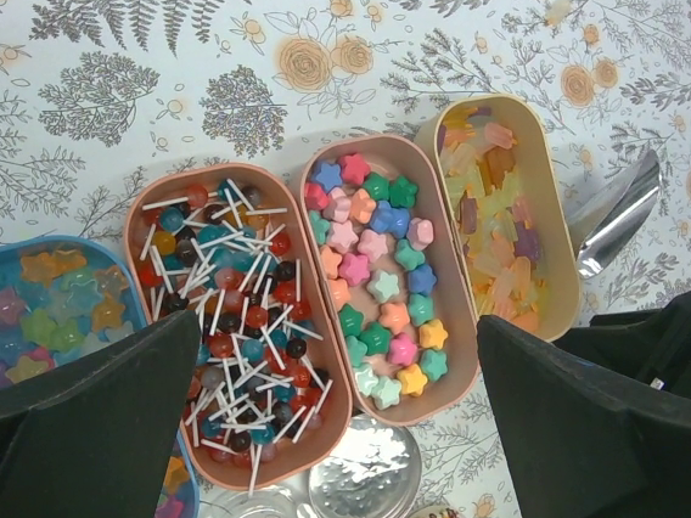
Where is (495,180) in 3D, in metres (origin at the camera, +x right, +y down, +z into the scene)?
(0.119, -0.062, 0.380)

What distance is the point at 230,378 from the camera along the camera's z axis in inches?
11.36

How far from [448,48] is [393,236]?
0.553ft

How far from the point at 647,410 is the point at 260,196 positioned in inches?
10.50

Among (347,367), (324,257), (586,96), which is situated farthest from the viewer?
(586,96)

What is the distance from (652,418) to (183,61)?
330mm

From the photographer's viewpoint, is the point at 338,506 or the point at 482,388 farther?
the point at 482,388

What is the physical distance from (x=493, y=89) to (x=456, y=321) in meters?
0.203

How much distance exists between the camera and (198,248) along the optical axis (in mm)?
284

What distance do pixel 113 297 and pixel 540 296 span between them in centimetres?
31.4

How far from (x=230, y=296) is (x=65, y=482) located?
216 millimetres

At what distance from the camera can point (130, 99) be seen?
30.4 centimetres

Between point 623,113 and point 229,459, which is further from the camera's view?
point 623,113

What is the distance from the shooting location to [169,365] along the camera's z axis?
0.125 meters

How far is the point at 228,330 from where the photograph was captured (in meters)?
0.288

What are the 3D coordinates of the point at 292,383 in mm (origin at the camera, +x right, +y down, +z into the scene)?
(-34, 81, 309)

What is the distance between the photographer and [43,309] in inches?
10.55

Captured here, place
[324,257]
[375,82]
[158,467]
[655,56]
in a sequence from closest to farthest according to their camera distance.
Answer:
[158,467], [324,257], [375,82], [655,56]

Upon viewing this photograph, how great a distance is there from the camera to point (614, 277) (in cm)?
44.3

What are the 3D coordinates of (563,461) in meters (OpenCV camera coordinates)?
(0.043, 0.040, 0.092)

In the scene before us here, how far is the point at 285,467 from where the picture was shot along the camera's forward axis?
28.7 cm

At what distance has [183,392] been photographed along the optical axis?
5.34 inches
